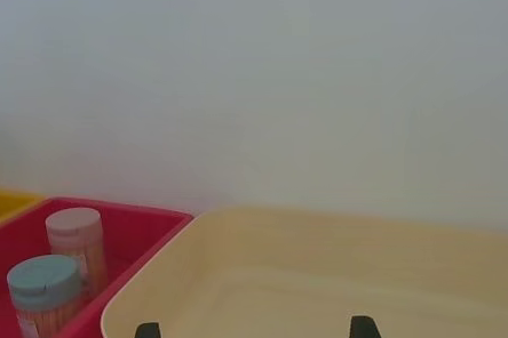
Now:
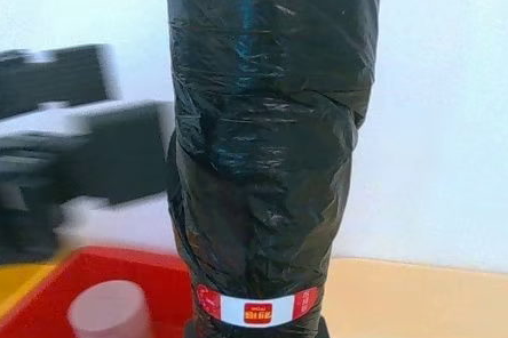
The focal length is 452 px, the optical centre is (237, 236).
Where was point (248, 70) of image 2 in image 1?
moved
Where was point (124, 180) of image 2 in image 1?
moved
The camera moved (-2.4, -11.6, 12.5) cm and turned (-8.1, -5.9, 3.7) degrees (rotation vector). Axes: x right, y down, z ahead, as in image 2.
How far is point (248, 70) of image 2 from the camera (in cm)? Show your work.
Same point in image 1: it moved, so can't triangulate
Depth ~ 9.3 cm
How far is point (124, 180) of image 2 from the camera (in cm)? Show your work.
Same point in image 1: it moved, so can't triangulate
Depth ~ 9.7 cm
